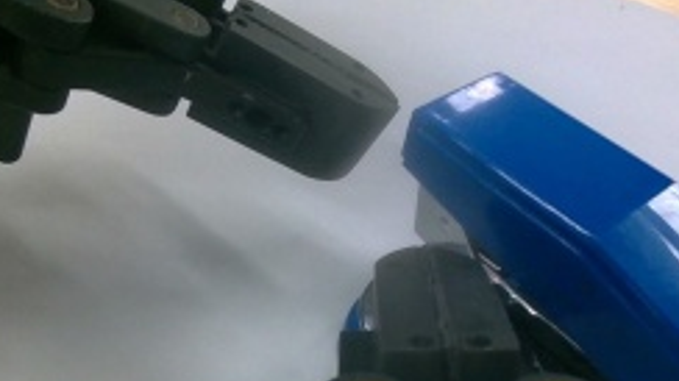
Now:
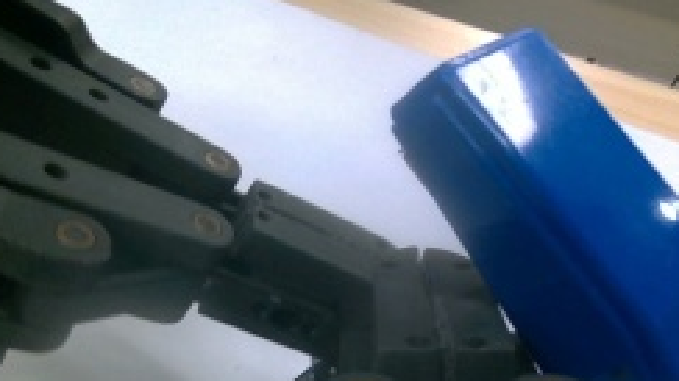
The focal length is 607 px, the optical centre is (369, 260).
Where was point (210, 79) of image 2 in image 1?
out of view
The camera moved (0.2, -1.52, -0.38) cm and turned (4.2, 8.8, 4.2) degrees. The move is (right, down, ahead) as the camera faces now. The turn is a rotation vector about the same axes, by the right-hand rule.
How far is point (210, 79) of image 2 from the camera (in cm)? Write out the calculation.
Match in image 1: out of view, so can't triangulate
Depth by eye ≈ 28.7 cm
